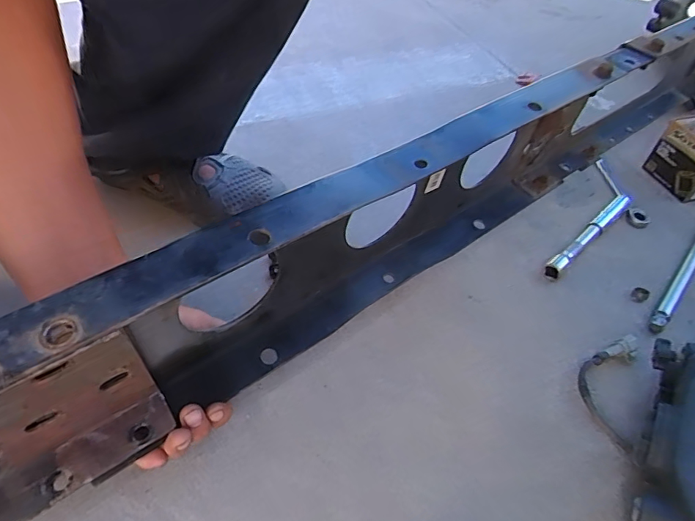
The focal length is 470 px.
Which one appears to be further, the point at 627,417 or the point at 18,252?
the point at 627,417

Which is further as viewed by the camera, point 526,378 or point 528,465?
point 526,378

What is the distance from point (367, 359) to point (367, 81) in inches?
19.95

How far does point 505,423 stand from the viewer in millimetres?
408

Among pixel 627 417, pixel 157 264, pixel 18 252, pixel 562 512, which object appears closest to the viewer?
pixel 157 264

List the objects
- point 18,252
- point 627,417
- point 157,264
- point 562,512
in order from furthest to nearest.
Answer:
1. point 627,417
2. point 562,512
3. point 18,252
4. point 157,264

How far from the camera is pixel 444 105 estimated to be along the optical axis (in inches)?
27.77

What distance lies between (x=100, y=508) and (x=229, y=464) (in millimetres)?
95

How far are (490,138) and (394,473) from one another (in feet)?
0.913

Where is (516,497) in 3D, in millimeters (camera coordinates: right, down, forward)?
(135, 189, 371)

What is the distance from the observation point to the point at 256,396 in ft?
1.349

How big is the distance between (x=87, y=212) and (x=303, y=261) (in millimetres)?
151

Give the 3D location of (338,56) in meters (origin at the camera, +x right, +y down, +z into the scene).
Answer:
(-0.016, -0.350, 0.812)

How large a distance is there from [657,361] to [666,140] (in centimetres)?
36.6

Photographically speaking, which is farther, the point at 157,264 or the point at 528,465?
the point at 528,465

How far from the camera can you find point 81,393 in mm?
298

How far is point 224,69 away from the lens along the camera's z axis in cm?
37.2

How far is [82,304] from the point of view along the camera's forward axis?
0.773ft

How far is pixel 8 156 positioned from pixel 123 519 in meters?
0.263

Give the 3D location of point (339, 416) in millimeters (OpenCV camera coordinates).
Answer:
(-7, 136, 406)

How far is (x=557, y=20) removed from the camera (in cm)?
94.9

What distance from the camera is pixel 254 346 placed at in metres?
0.384

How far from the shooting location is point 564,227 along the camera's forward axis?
580mm
